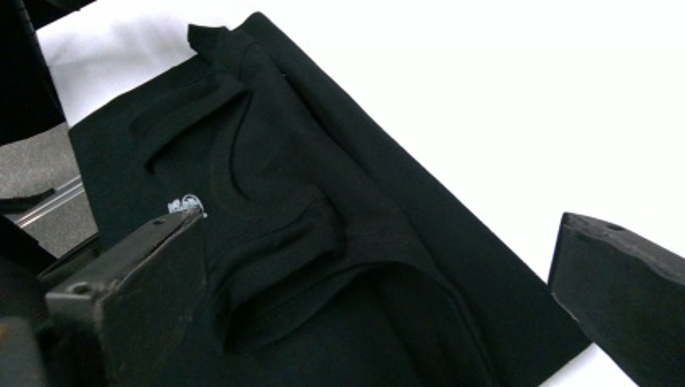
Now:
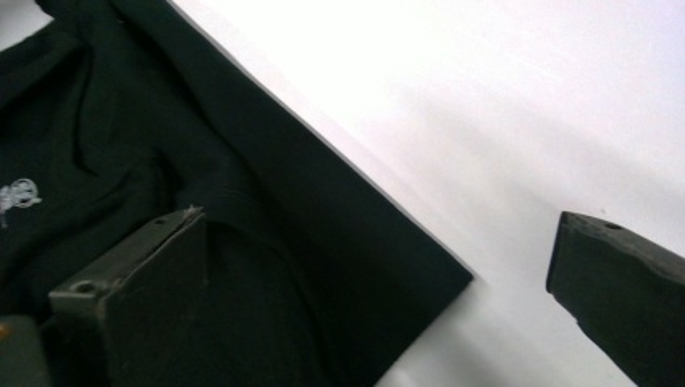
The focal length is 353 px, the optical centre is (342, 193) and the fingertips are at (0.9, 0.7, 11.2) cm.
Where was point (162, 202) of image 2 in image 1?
[339, 237]
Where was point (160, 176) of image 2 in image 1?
[333, 214]
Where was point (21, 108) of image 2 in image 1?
[188, 134]
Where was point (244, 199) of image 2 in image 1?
[413, 244]
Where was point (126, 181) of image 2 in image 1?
[305, 214]
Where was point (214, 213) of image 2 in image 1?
[392, 253]
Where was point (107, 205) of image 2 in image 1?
[294, 233]
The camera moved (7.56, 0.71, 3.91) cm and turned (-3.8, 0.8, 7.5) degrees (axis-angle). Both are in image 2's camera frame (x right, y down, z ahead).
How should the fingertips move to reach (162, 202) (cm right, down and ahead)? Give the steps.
In image 1: (339, 237)
Lens distortion: small
With the camera's turn undone = (339, 237) rotated by (3.8, -0.8, -7.5) degrees = (338, 214)
Disparity in x = 338 - 162 = 176 px
Pixels from centre = 338 - 342 = -4 px
Depth = (focal length × move right - pixels from centre × move ahead) / disparity = (353 × 7.56 - (-4) × 3.91) / 176 = (2668.68 - (-15.64)) / 176 = 2684.32 / 176 = 15.3 cm
Right of the camera = (x - centre x) × depth / focal length = (162 - 342) × 15.3 / 353 = -7.8 cm
Down from the camera = (y - centre y) × depth / focal length = (202 - 193) × 15.3 / 353 = 0.4 cm
From the fingertips = (right, down, depth) - fingertips = (-7.8, 0.4, 15.3) - (0.9, 0.7, 11.2) = (-8.7, -0.3, 4.1) cm
Would the fingertips close on that exact spot? no
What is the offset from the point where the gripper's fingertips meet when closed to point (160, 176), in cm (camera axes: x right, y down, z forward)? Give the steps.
In image 1: (333, 214)
Lens distortion: small
With the camera's turn undone = (333, 214) rotated by (3.8, -0.8, -7.5) degrees = (329, 192)
Disparity in x = 329 - 160 = 169 px
Pixels from centre = 329 - 342 = -13 px
Depth = (focal length × move right - pixels from centre × move ahead) / disparity = (353 × 7.56 - (-13) × 3.91) / 169 = (2668.68 - (-50.83)) / 169 = 2719.51 / 169 = 16.1 cm
Right of the camera = (x - centre x) × depth / focal length = (160 - 342) × 16.1 / 353 = -8.3 cm
Down from the camera = (y - centre y) × depth / focal length = (176 - 193) × 16.1 / 353 = -0.8 cm
From the fingertips = (right, down, depth) - fingertips = (-8.3, -0.8, 16.1) - (0.9, 0.7, 11.2) = (-9.2, -1.5, 4.9) cm
Would the fingertips close on that exact spot? no
